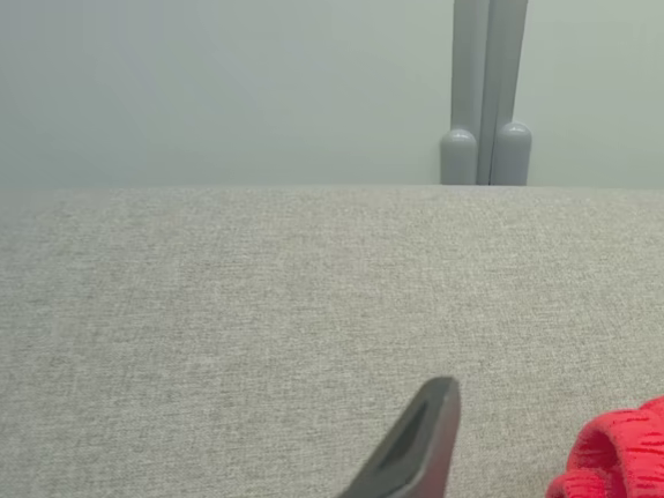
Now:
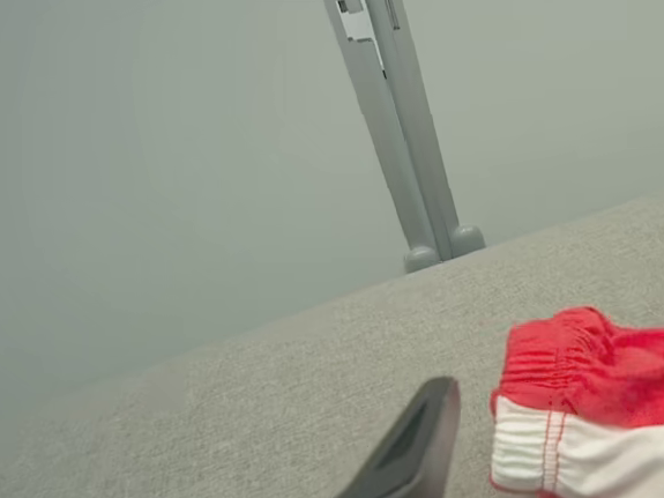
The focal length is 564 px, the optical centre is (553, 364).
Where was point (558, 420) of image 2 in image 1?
out of view
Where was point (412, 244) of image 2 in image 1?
[455, 124]
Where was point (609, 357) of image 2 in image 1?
out of view
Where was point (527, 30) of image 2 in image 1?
out of view
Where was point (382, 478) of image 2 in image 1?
on the gripper
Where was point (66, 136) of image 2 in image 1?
out of view
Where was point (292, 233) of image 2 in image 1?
[329, 65]
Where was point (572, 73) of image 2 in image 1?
out of view
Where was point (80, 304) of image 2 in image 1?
[61, 57]
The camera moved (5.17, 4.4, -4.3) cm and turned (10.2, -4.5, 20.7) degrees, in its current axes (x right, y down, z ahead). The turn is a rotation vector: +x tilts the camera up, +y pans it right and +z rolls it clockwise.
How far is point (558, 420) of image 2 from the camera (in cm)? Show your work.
Same point in image 1: out of view, so can't triangulate
Depth ≈ 14.0 cm
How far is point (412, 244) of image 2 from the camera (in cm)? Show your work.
Same point in image 1: (455, 124)
Lens distortion: small
With the camera's turn undone = (455, 124) rotated by (-10.2, 4.5, -20.7) degrees = (447, 274)
Parallax in x = 447 - 412 = 35 px
Pixels from centre = 447 - 553 = -106 px
Depth = (focal length · move right - pixels from centre · move ahead) / parallax = (564 · 5.17 - (-106) · (-4.3)) / 35 = (2915.88 - 455.8) / 35 = 2460.08 / 35 = 70.3 cm
